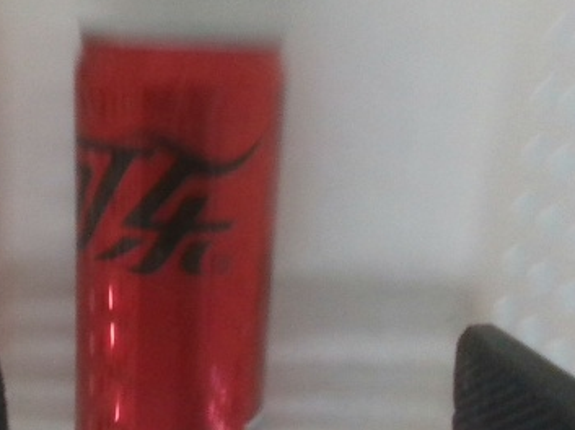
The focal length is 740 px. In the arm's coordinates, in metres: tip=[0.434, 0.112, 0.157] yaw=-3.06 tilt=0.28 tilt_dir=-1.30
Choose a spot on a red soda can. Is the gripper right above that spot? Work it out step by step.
Red soda can: pixel (176, 261)
Going straight down, the gripper lands at: (248, 297)
Error right in the picture: about -0.015 m
Error up in the picture: about 0.011 m
Picture right, in the arm's axes = (cos(yaw), sin(yaw)) = (cos(-3.06), sin(-3.06)) = (-0.997, -0.082)
Picture up, in the arm's axes = (-sin(yaw), cos(yaw)) = (0.082, -0.997)
Move = error right * picture right + error up * picture up = -0.015 * (-0.997, -0.082) + 0.011 * (0.082, -0.997) = (0.016, -0.010) m
New position = tip + move = (0.434, 0.112) + (0.016, -0.010) = (0.450, 0.102) m
Distance to move = sqrt(0.016^2 + (-0.010)^2) = 0.019 m
Lined up (within 0.02 m)? 0.019 < 0.02, so yes
